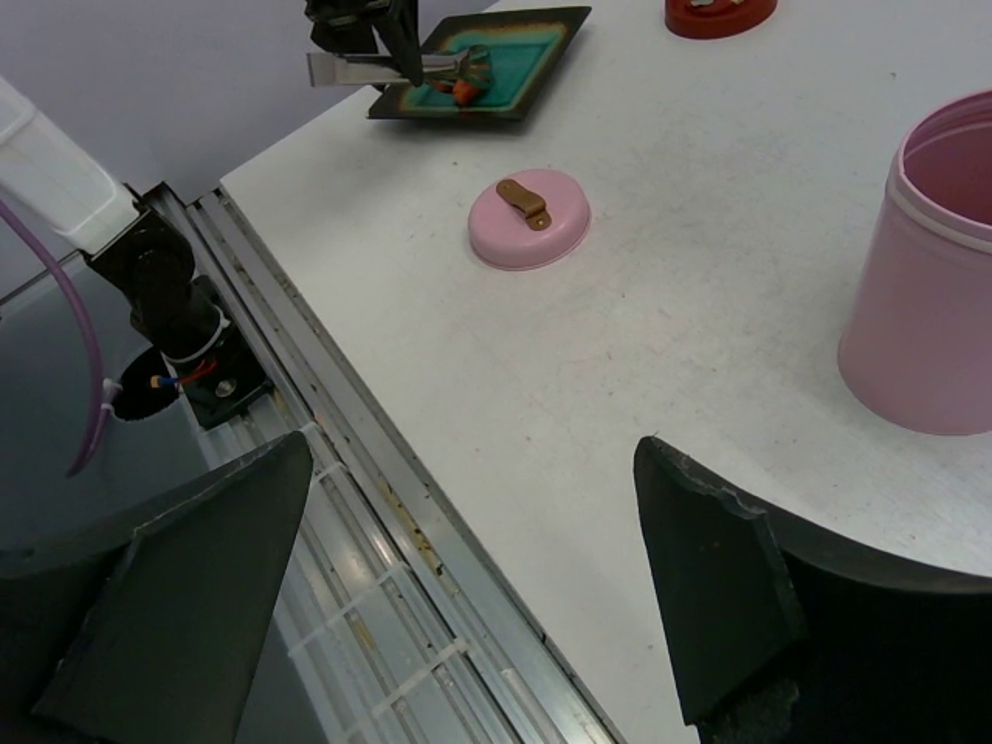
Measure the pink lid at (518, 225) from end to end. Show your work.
True size: about 10.7 cm
Edge pixels: (473, 248), (584, 192)
Size in pixels = sqrt((584 - 473)^2 + (248 - 192)^2) = 124 px
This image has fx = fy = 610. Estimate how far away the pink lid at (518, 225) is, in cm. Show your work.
Depth = focal length * true size / size in pixels = 610 * 10.7 / 124 = 52.6 cm
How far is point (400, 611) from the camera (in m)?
0.387
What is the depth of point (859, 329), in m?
0.353
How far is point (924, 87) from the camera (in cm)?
51.2
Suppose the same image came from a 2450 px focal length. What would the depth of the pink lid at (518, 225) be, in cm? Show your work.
Depth = focal length * true size / size in pixels = 2450 * 10.7 / 124 = 211.4 cm
